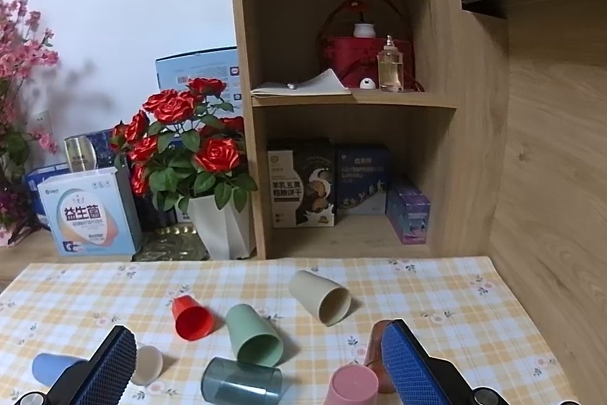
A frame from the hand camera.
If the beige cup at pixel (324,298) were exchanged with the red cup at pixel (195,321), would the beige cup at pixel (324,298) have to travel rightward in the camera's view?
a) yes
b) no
b)
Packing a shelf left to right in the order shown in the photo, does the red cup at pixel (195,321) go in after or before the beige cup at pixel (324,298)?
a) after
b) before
b)
